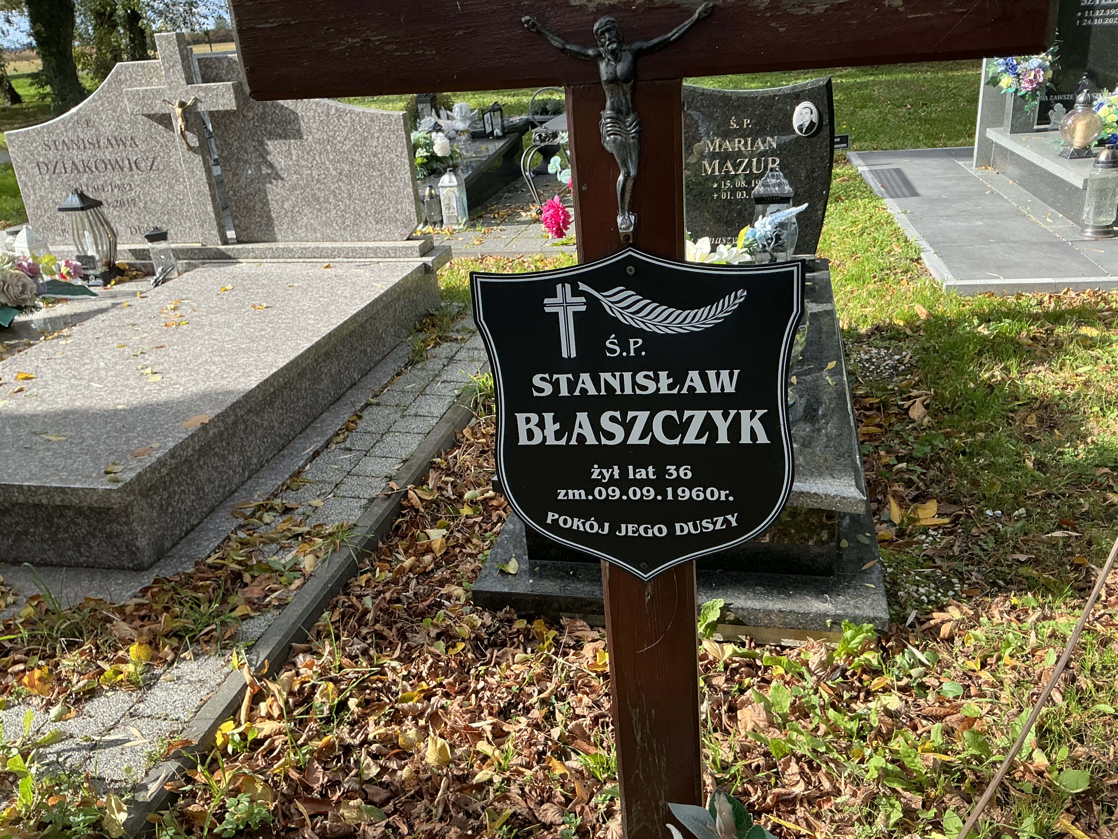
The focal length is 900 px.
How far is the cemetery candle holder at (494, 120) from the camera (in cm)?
816.6
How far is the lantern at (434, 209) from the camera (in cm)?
546.0
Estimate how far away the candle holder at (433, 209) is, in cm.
546.0
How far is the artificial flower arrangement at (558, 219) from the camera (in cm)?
475.0
